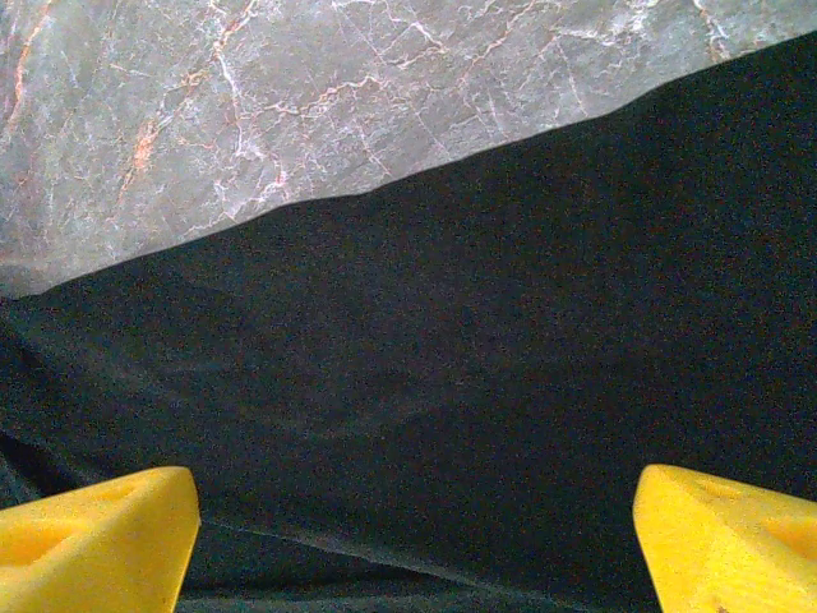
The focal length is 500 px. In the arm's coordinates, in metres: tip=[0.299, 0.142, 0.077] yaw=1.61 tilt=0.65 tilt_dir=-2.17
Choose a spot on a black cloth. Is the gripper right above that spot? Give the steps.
Black cloth: at (415, 382)
Spot straight below the gripper: (522, 408)
Gap right in the picture ≈ -0.035 m
Gap up in the picture ≈ 0.003 m
Picture right, in the arm's axes = (cos(yaw), sin(yaw)) = (cos(1.61), sin(1.61)) = (-0.039, 0.999)
Picture up, in the arm's axes = (-sin(yaw), cos(yaw)) = (-0.999, -0.039)
Move = gap right × picture right + gap up × picture up = -0.035 × (-0.039, 0.999) + 0.003 × (-0.999, -0.039) = (-0.002, -0.035) m
Target = tip + move = (0.299, 0.142) + (-0.002, -0.035) = (0.297, 0.107) m
Length of the move = √((-0.002)² + (-0.035)²) = 0.035 m
Lined up (within 0.02 m)? 0.035 ≥ 0.02, so no
